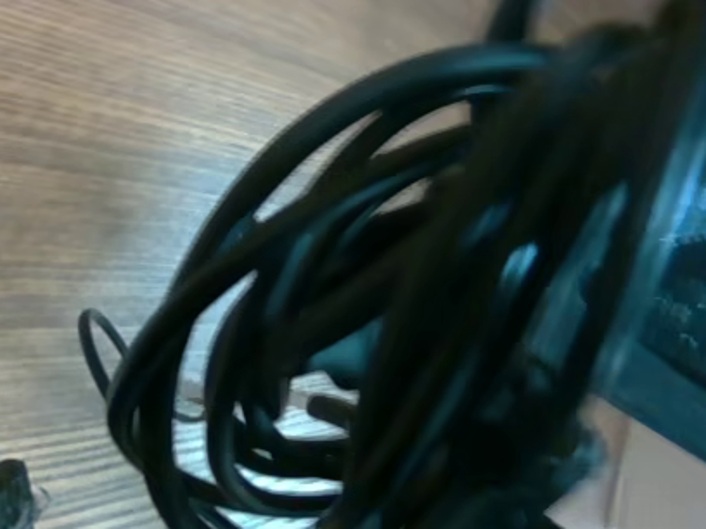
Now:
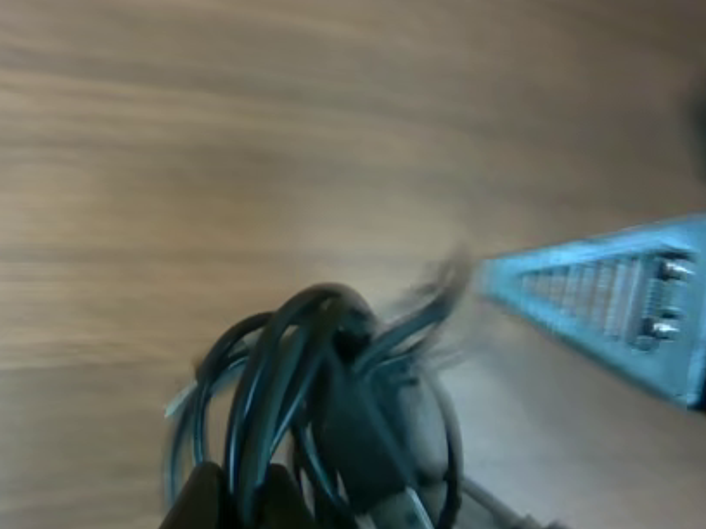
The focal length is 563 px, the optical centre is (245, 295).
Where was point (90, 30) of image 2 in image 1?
out of view
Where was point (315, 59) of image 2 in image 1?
out of view
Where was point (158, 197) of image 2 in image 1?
out of view
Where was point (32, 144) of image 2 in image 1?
out of view
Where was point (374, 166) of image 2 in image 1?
out of view
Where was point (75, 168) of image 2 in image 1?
out of view
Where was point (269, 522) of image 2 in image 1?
on the gripper
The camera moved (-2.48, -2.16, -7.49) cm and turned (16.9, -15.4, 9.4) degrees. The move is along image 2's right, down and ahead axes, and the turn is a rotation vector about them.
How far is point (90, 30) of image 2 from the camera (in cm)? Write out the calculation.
Same point in image 1: out of view, so can't triangulate
Estimated depth ≈ 30.7 cm
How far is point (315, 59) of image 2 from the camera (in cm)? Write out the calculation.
Same point in image 1: out of view, so can't triangulate
Estimated depth ≈ 36.0 cm
